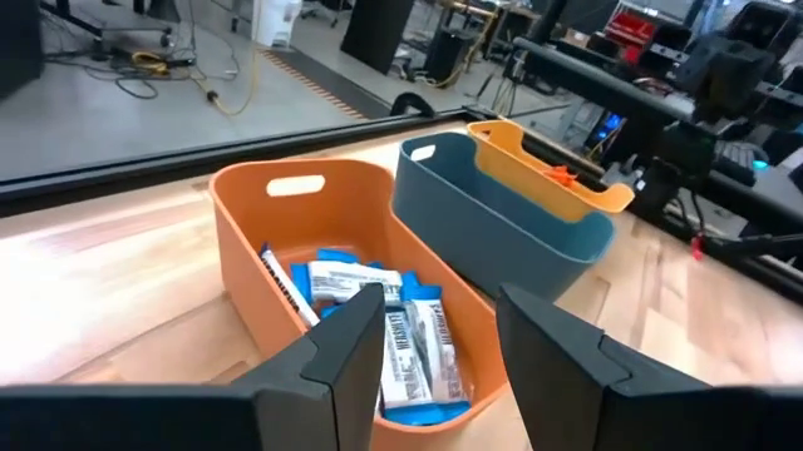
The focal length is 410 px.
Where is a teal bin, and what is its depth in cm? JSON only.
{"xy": [494, 236], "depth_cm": 33.3}
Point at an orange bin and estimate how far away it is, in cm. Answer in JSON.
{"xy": [277, 208], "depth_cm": 29.7}
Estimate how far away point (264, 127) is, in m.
2.490
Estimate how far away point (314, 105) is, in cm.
302.1
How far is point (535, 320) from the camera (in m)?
0.082
